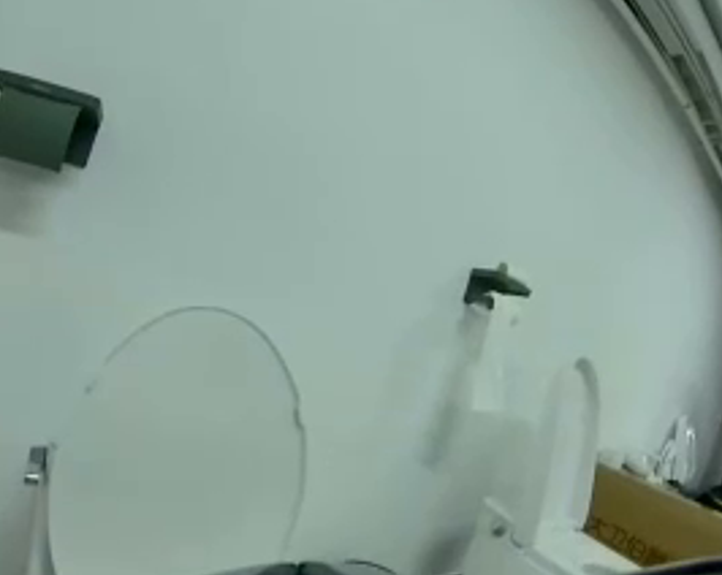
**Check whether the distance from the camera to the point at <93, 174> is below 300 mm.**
Nope

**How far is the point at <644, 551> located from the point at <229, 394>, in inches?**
59.6

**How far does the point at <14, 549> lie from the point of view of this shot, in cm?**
52.5

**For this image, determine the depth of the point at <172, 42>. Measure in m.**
0.686

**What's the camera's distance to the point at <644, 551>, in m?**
1.117

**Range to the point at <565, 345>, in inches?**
56.6

